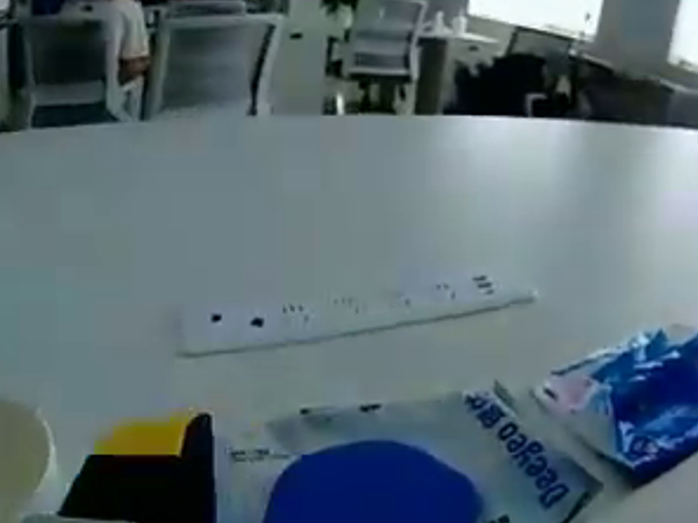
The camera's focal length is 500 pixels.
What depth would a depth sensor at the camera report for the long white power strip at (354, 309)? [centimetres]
39.5
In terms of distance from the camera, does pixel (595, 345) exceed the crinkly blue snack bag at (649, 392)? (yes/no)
Yes
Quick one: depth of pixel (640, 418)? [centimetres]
26.1
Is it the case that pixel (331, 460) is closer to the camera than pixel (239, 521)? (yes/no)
No
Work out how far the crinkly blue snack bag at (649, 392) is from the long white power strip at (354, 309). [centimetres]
22.7
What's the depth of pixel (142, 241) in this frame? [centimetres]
46.9
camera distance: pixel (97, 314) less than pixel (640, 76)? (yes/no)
Yes
